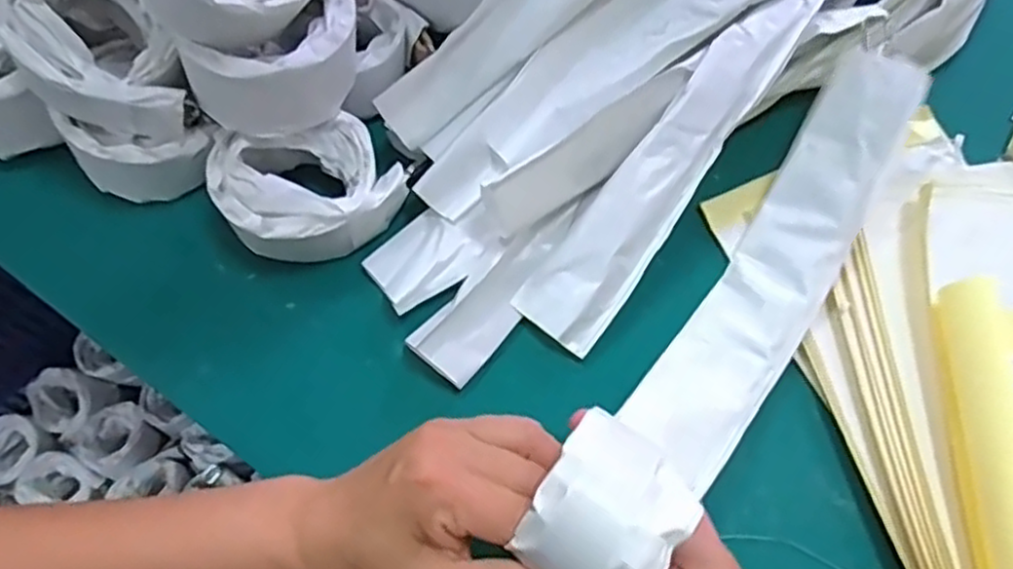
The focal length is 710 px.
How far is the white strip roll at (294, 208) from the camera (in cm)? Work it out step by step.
Edge pixels: (206, 186), (408, 188)
Actual size ≈ 12.1 cm
Size in the image = √((408 − 206)² + (188 − 186)²) = 202 px
Distance = focal length × actual size / size in the image = 710 × 12.1 / 202 = 42.5 cm
